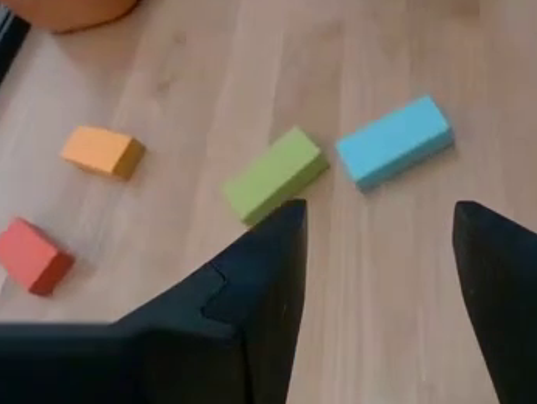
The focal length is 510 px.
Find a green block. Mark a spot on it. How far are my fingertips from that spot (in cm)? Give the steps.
Where the fingertips would meet: pixel (381, 231), depth ≈ 11.0 cm
Green block: pixel (291, 163), depth ≈ 29.3 cm
Forward = object depth − fingertip depth = 29.3 − 11.0 = 18.3 cm
Right of the fingertips ≈ -3.5 cm
Down from the fingertips ≈ -0.7 cm
Distance = √(forward² + right² + down²) = √(18.3² + (-3.5)² + (-0.7)²) = 18.6 cm
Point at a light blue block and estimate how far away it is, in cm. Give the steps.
Location: (408, 135)
Opposite edges: (346, 169), (443, 117)
Size in the image = √((443 − 346)² + (169 − 117)²) = 110 px
True size ≈ 6.0 cm
Depth = focal length × true size / size in the image = 510 × 6.0 / 110 = 27.8 cm
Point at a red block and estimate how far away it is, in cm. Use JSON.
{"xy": [36, 263], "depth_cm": 31.8}
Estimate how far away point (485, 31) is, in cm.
31.4
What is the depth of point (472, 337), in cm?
22.5
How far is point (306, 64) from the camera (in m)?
0.35
